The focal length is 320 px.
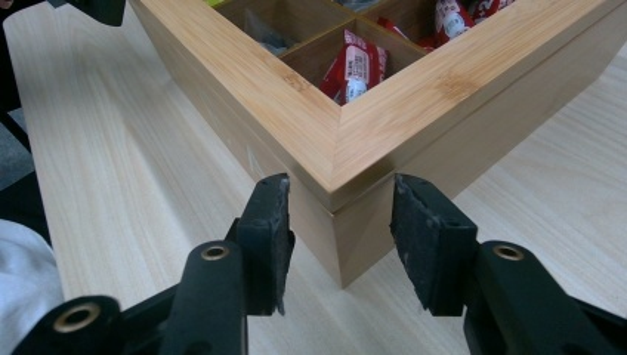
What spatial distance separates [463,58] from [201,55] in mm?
95

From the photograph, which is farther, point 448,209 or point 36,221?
point 36,221

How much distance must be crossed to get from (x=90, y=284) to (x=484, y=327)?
190mm

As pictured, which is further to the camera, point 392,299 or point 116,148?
point 116,148

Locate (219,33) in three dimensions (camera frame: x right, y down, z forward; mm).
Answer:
(-38, -59, 131)

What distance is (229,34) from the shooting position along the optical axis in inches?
5.04

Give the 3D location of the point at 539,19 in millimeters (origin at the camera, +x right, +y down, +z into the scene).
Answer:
(86, -60, 121)

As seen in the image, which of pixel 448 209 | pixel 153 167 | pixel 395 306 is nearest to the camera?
pixel 448 209

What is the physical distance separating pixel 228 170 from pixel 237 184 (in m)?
0.013

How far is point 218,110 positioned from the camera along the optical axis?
0.533 ft

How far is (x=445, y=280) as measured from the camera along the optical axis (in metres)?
0.072

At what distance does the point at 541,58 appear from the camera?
121mm

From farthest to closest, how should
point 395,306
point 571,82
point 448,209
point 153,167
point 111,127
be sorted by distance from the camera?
point 111,127 → point 153,167 → point 571,82 → point 395,306 → point 448,209

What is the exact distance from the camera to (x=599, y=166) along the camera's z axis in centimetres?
18.0

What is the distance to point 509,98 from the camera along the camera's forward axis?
0.113m

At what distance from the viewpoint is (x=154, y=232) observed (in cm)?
18.7

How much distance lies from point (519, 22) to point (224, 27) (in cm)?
11.7

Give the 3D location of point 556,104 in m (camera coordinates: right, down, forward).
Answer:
(0.145, -0.043, 0.189)

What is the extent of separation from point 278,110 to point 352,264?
7.4cm

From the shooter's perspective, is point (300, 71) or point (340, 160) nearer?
point (340, 160)

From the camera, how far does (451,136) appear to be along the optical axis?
0.098 m

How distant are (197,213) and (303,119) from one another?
11.7 centimetres

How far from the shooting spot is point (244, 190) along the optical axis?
0.648 feet
